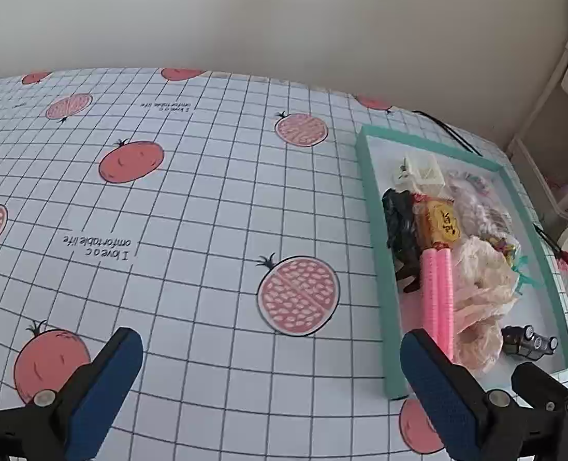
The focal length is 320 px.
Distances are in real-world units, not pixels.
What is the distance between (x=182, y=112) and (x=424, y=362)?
356 mm

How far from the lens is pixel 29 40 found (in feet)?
1.265

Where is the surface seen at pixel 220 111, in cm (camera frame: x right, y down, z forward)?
(-7.4, -14.2, 35.4)

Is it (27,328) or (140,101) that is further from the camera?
(140,101)

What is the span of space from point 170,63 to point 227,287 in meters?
0.410

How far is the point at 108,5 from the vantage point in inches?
14.25

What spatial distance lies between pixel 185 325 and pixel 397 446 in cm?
17.3

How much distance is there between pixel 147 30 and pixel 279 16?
21.3cm

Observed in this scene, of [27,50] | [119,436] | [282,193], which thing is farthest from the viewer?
[27,50]

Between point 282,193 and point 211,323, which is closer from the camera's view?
point 211,323

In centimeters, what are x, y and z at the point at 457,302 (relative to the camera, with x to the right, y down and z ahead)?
(13.4, 5.5, 21.3)

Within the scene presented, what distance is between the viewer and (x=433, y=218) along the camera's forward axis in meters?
0.269

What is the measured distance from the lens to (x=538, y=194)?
0.417 m

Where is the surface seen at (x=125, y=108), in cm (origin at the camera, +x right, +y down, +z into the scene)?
(-19.3, -15.1, 33.5)

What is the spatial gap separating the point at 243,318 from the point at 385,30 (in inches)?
16.72

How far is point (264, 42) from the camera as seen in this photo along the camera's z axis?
0.416m

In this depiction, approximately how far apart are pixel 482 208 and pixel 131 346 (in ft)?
1.054

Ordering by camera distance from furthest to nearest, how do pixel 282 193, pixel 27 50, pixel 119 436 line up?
pixel 27 50
pixel 282 193
pixel 119 436

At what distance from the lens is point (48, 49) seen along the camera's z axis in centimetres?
40.4

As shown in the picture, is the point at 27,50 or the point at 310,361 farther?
the point at 27,50

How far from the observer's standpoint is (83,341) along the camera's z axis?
0.177 m

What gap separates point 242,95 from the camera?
384 millimetres

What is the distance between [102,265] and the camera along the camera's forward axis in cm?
21.4
